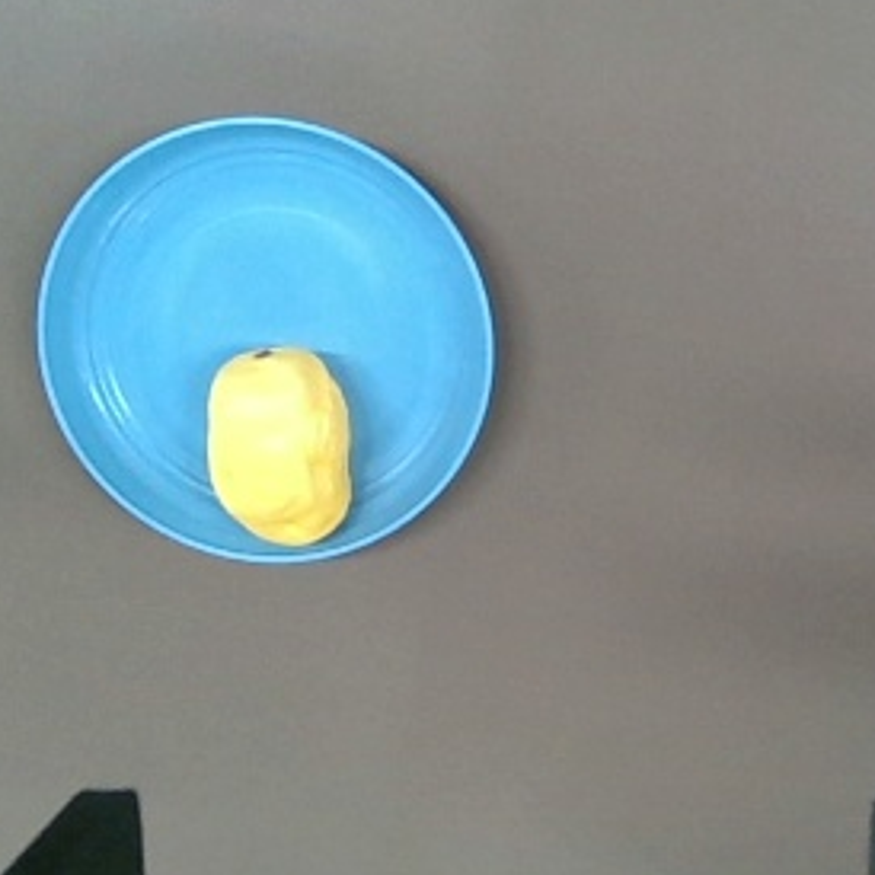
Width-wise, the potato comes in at 6 centimetres.
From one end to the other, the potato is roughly 9 centimetres.
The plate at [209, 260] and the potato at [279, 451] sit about 10 centimetres from each other.
